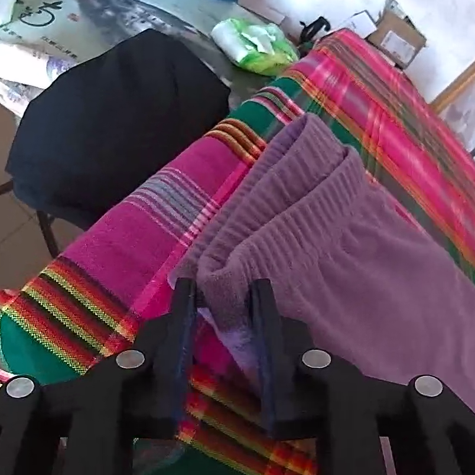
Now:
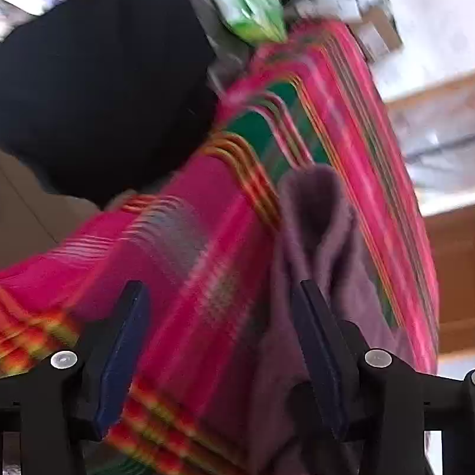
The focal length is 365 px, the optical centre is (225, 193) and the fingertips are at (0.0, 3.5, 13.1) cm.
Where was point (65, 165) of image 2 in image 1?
[104, 204]
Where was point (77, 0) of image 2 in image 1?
[80, 66]
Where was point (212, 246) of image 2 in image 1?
[218, 208]
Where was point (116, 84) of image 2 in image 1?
[133, 126]
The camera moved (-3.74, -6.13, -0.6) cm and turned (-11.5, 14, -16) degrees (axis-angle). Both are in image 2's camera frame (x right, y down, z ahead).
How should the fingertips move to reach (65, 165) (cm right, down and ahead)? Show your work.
In image 1: (104, 204)
Lens distortion: large, but it has little effect on this depth
Corrected for the turn = (104, 204) rotated by (11.5, -14, 16) degrees = (3, 74)
Shift in y = 74 - 165 = -91 px
Pixels from centre = 74 - 193 = -119 px
Depth = (focal length · move down - pixels from centre · move ahead) / shift = (365 · (-6.13) - (-119) · (-0.6)) / (-91) = (-2237.45 - 71.4) / (-91) = -2308.85 / (-91) = 25.4 cm
Right of the camera ≈ -12.0 cm
Down from the camera ≈ -2.1 cm
From the fingertips = (right, down, depth) - fingertips = (-12.0, -2.1, 25.4) - (0.0, 3.5, 13.1) = (-12.0, -5.6, 12.3) cm
Would the fingertips close on that exact spot? no
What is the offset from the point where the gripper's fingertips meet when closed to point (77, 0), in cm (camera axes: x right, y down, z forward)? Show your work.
In image 1: (80, 66)
Lens distortion: too large to triangulate
Depth by eye ≈ 24.9 cm
Right of the camera ≈ -12.1 cm
Down from the camera ≈ -15.7 cm
From the fingertips = (right, down, depth) - fingertips = (-12.1, -15.7, 24.9) - (0.0, 3.5, 13.1) = (-12.1, -19.2, 11.8) cm
Would the fingertips close on that exact spot? no
